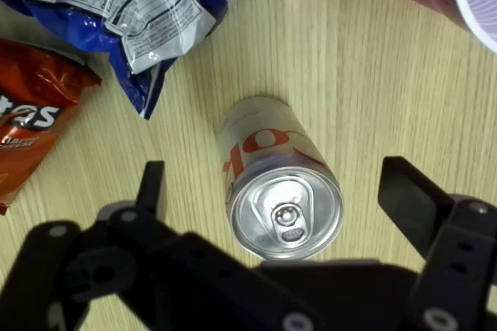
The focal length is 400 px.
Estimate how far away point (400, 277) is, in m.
0.09
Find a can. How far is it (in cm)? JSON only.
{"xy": [265, 140], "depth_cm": 20.6}
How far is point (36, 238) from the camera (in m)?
0.10
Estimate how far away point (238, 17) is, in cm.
25.6
